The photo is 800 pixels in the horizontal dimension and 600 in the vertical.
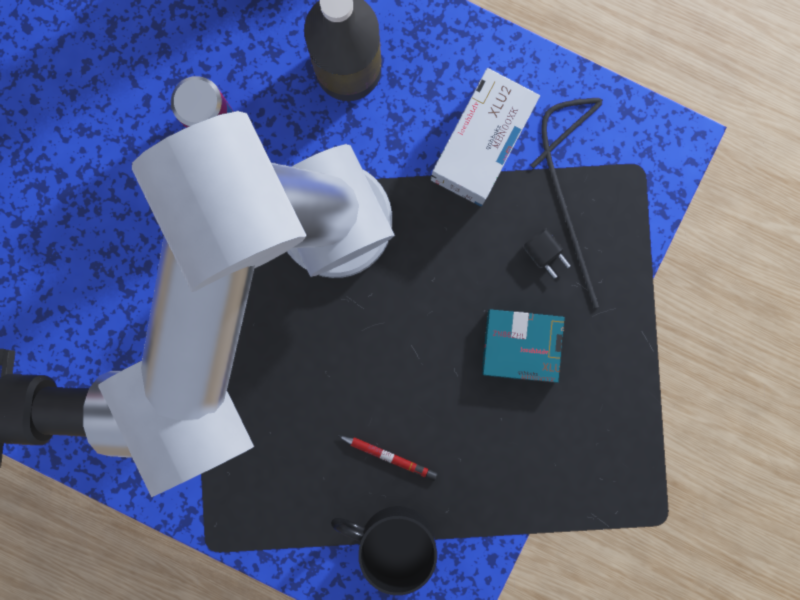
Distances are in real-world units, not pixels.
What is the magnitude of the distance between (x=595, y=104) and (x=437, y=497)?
47.8 centimetres

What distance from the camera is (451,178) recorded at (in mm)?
1491

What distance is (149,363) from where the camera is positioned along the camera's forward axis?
1.13 m

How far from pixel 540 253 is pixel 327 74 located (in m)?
0.31

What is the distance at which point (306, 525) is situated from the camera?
1557 mm

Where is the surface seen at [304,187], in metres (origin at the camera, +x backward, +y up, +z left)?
(-1.193, 0.097, 0.082)

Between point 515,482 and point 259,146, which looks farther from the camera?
point 515,482

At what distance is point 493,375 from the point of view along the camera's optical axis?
1536mm

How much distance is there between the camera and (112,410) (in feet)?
3.83

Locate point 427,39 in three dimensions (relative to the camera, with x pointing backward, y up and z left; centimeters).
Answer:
(-157.8, 29.6, -3.1)

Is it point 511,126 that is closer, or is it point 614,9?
point 511,126

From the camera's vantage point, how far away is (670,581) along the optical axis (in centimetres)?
234.6

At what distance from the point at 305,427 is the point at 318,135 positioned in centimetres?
33.1

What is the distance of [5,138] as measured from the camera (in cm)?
157.3

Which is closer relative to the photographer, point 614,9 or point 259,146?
point 259,146

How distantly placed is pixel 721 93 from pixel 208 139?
1.54 metres

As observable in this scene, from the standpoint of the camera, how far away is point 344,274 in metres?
1.54
